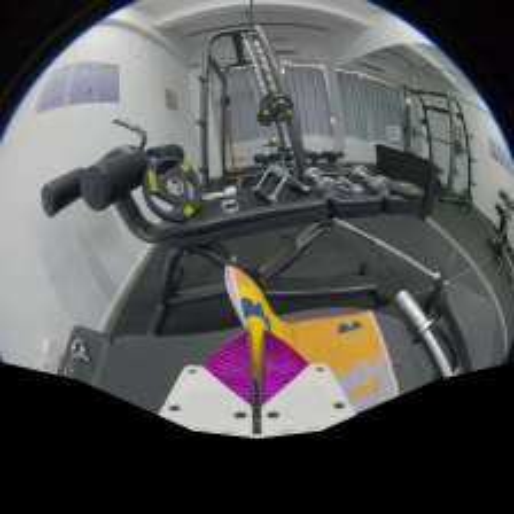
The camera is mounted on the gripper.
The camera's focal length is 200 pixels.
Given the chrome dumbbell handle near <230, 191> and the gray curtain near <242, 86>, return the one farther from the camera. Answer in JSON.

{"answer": "gray curtain"}

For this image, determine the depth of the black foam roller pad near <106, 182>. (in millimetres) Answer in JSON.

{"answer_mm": 389}

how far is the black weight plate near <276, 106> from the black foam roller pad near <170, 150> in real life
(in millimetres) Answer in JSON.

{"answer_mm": 1221}

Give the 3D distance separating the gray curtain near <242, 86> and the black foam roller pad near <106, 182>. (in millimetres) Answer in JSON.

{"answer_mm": 4313}

